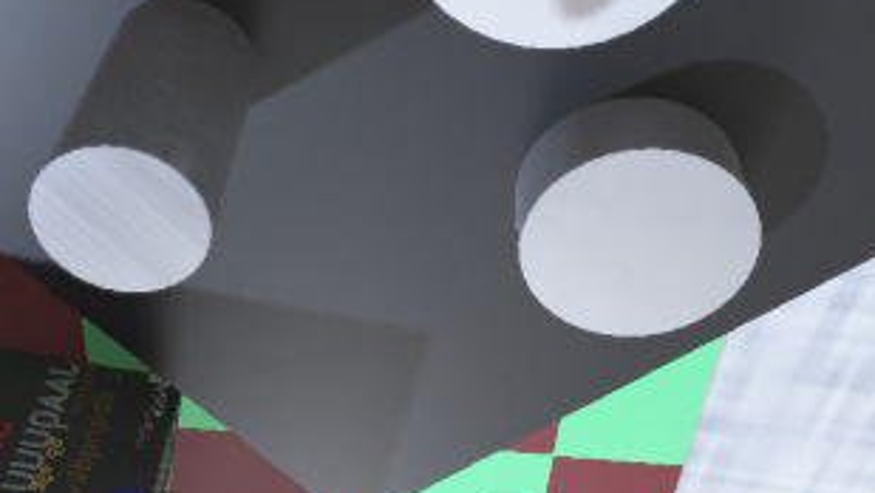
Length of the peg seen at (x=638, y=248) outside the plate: 1.7 centimetres
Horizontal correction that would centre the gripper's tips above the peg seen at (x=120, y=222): 3.8 centimetres
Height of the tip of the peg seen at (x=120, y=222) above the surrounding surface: 4.8 centimetres
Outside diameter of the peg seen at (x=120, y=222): 2.7 centimetres
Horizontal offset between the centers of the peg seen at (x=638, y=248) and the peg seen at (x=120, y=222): 8.8 centimetres
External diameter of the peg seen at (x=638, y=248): 4.3 centimetres
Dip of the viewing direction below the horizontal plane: 52 degrees
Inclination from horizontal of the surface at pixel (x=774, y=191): 0 degrees
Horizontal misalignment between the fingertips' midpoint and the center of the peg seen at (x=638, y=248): 5.4 centimetres
